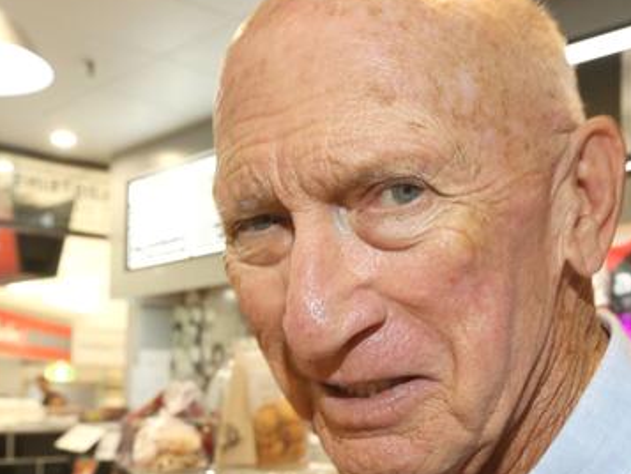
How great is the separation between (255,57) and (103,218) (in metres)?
7.58

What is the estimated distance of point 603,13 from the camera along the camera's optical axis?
433 cm

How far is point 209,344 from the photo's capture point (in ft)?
23.2

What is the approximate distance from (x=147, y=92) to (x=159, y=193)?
666 millimetres

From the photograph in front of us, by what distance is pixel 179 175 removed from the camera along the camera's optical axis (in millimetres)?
5852

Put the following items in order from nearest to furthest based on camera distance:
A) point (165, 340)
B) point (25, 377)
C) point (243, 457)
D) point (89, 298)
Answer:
point (243, 457), point (165, 340), point (89, 298), point (25, 377)

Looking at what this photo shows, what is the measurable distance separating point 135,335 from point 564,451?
6700 millimetres

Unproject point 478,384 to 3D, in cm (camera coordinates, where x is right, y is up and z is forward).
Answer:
(16, -15, 90)

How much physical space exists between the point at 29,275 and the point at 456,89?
5777mm

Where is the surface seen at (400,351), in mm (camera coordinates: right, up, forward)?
(83, -111, 889)

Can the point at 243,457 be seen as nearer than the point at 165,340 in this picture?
Yes

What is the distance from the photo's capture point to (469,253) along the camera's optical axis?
0.91 meters

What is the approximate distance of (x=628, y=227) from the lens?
426 centimetres

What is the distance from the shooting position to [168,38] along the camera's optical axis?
5.14 metres

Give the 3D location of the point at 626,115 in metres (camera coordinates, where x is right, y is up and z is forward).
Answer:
(1.34, 0.52, 3.94)

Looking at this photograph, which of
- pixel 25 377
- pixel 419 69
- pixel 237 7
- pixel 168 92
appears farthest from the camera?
pixel 25 377

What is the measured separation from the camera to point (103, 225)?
854 centimetres

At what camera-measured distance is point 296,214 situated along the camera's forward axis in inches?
36.5

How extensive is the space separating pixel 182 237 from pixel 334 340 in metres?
5.04

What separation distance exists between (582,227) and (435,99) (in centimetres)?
24

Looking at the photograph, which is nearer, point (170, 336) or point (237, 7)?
point (237, 7)

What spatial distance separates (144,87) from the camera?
596 centimetres

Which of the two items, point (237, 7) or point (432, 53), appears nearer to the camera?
point (432, 53)
